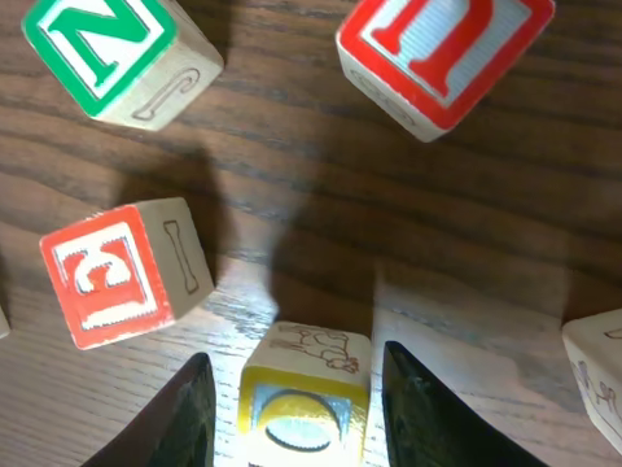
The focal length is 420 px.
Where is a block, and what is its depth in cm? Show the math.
Position in the image: (125, 258)
Edges: (57, 294), (200, 247)
Apparent span = √((200 - 57)² + (294 - 247)²) = 151 px
Physical span ≈ 3.8 cm
Depth = focal length · physical span / apparent span = 420 · 3.8 / 151 = 10.6 cm
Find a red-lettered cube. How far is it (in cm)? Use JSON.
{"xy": [429, 51], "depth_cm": 8.1}
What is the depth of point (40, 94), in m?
0.132
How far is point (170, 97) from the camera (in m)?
0.111
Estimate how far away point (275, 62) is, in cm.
11.7
